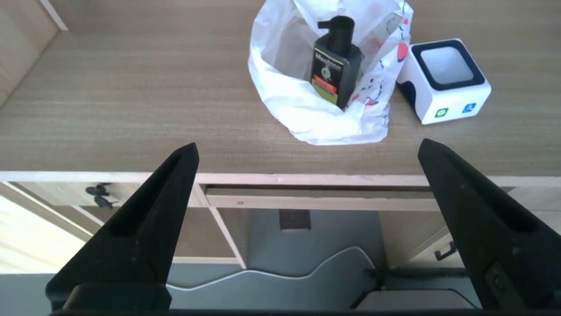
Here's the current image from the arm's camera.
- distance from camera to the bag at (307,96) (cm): 36.0
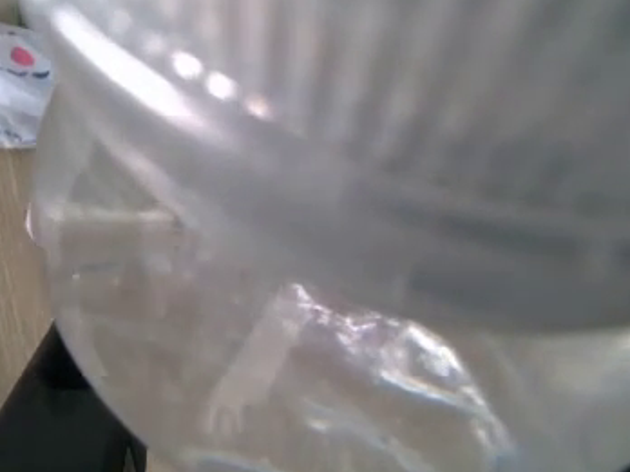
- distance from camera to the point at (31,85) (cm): 33.3
